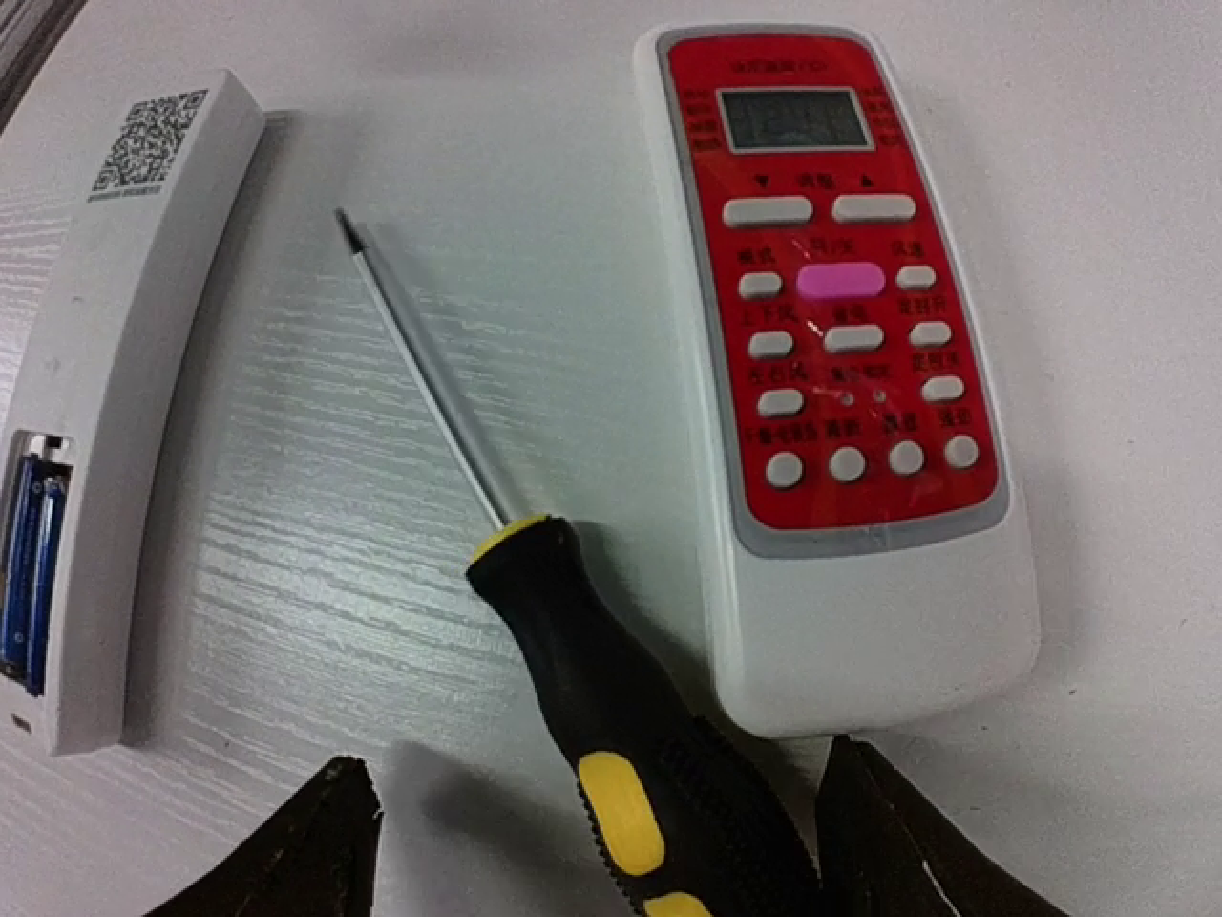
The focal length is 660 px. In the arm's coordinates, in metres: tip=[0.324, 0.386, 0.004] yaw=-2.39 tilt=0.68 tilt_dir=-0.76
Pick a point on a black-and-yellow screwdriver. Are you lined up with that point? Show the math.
Black-and-yellow screwdriver: at (611, 746)
Spot straight below the gripper: (593, 794)
Offset right in the image ≈ 0.003 m
Offset up in the image ≈ 0.011 m
Image right, in the arm's axes = (cos(yaw), sin(yaw)) = (cos(-2.39), sin(-2.39)) = (-0.731, -0.683)
Image up, in the arm's axes = (-sin(yaw), cos(yaw)) = (0.683, -0.731)
Move = offset right × image right + offset up × image up = 0.003 × (-0.731, -0.683) + 0.011 × (0.683, -0.731) = (0.005, -0.010) m
New position = tip + move = (0.324, 0.386) + (0.005, -0.010) = (0.329, 0.376) m
Distance to move = √(0.005² + (-0.010)²) = 0.011 m
Lined up (within 0.02 m)? 0.011 < 0.02, so yes
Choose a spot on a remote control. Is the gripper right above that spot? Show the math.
Remote control: at (123, 383)
Spot straight below the gripper: (593, 794)
Offset right in the image ≈ -0.088 m
Offset up in the image ≈ 0.068 m
Image right, in the arm's axes = (cos(yaw), sin(yaw)) = (cos(-2.39), sin(-2.39)) = (-0.731, -0.683)
Image up, in the arm's axes = (-sin(yaw), cos(yaw)) = (0.683, -0.731)
Move = offset right × image right + offset up × image up = -0.088 × (-0.731, -0.683) + 0.068 × (0.683, -0.731) = (0.111, 0.010) m
New position = tip + move = (0.324, 0.386) + (0.111, 0.010) = (0.435, 0.396) m
Distance to move = √(0.111² + 0.010²) = 0.111 m
Lined up (within 0.02 m)? 0.111 ≥ 0.02, so no
